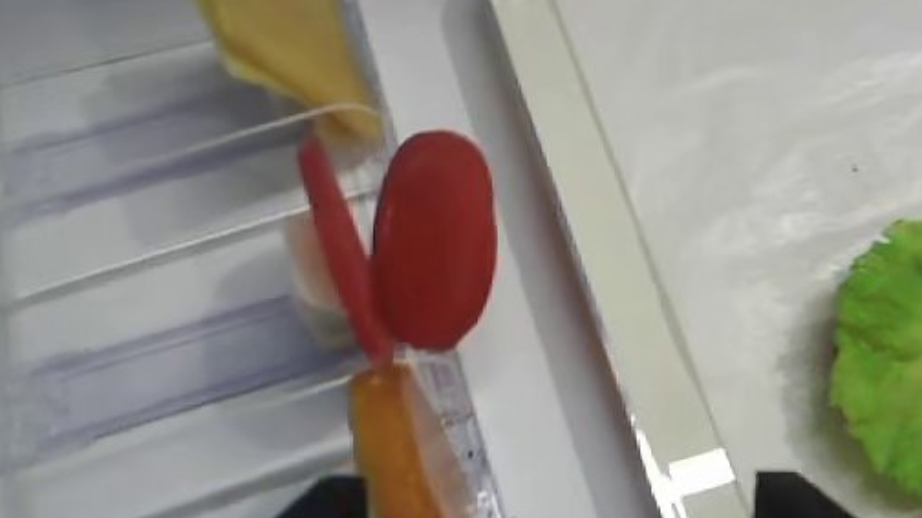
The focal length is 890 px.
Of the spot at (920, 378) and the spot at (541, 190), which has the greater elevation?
the spot at (920, 378)
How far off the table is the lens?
33.8 cm
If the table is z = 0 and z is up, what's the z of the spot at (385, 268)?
3.7 cm
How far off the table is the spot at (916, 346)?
2.3 cm
